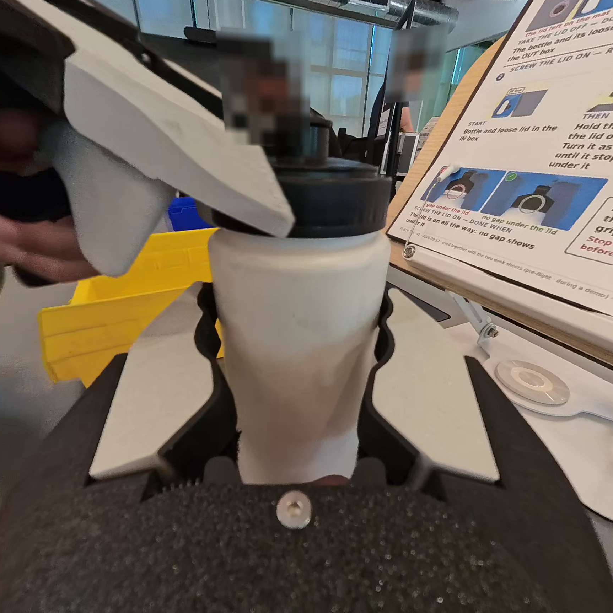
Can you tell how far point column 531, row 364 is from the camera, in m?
0.321 m
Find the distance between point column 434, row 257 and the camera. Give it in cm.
24.1 cm
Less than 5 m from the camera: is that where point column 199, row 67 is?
Yes
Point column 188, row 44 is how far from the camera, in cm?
292.1 cm
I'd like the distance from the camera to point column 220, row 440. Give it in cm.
7.1 cm
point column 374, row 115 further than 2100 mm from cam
No
